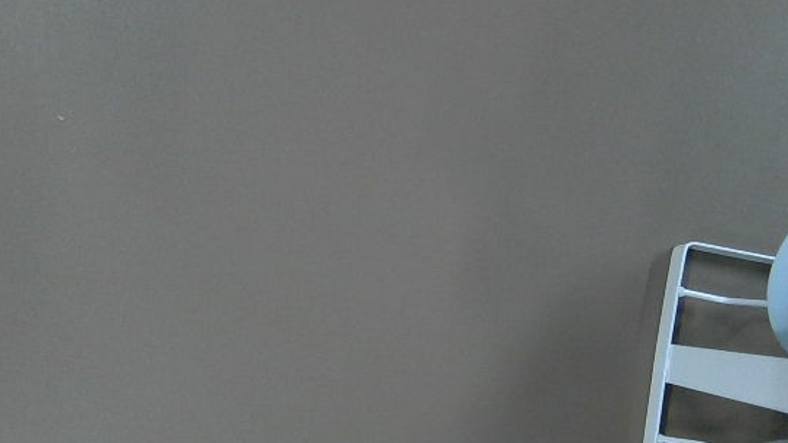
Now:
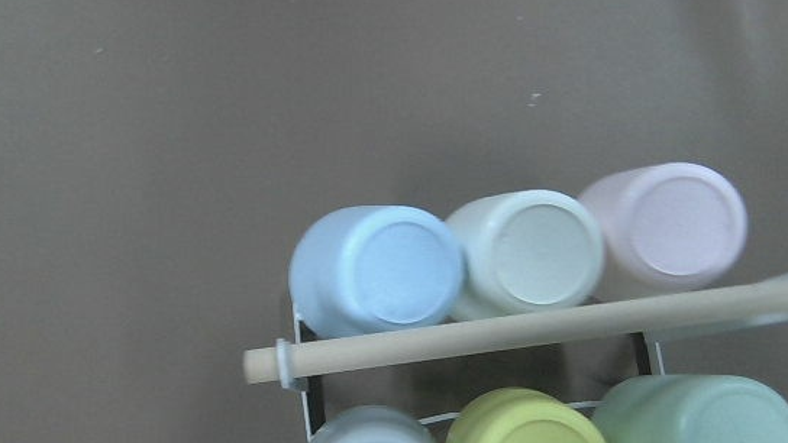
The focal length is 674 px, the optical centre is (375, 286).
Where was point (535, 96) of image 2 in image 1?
out of view
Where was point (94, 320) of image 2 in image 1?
[441, 222]
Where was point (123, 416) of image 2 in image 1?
[446, 342]
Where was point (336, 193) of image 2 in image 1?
[756, 161]
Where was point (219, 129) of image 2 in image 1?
[642, 39]
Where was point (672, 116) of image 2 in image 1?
out of view
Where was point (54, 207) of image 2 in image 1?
[427, 74]
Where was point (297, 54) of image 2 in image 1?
out of view
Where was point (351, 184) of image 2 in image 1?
[776, 156]
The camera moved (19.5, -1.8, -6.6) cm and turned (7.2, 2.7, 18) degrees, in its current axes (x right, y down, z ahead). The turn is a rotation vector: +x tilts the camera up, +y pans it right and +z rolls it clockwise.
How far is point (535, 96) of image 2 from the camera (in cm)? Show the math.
In image 1: out of view, so can't triangulate
Depth ≈ 47.3 cm
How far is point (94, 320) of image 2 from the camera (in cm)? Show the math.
In image 1: (441, 222)
Lens distortion: small
Without the rotation = (441, 222) rotated by (-7.2, -2.7, -18) degrees = (400, 293)
Parallax in x = 400 − 94 = 306 px
Pixels from centre = 400 − 375 = 25 px
Depth = (focal length × move right − pixels from centre × move ahead) ÷ parallax = (674 × 19.5 − 25 × (-6.6)) ÷ 306 = (13143 − (-165)) ÷ 306 = 13308 ÷ 306 = 43.5 cm
